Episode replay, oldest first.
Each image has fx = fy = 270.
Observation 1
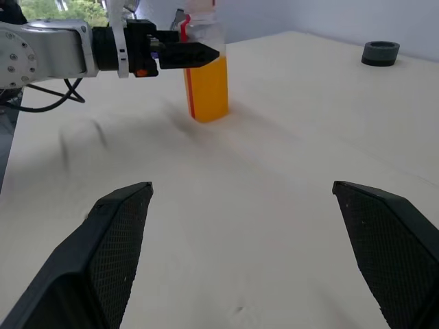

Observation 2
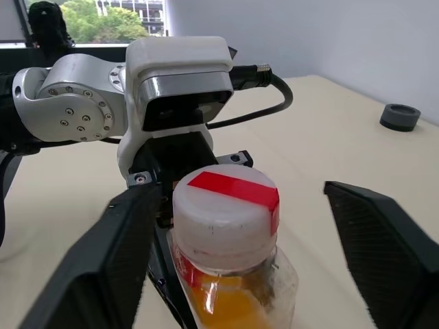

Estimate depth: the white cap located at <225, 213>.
8.9 cm
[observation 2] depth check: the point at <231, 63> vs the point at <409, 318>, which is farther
the point at <231, 63>
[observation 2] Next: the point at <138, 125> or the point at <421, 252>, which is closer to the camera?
the point at <421, 252>
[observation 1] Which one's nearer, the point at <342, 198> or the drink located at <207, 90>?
the point at <342, 198>
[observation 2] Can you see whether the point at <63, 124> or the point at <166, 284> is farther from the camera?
the point at <63, 124>
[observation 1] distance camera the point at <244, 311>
18.9 cm
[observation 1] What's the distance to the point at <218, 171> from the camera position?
32.0 cm
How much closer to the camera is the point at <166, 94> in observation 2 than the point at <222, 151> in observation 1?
24.0 cm
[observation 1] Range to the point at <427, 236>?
6.2 cm
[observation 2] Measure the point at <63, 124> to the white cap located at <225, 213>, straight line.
17.3 cm
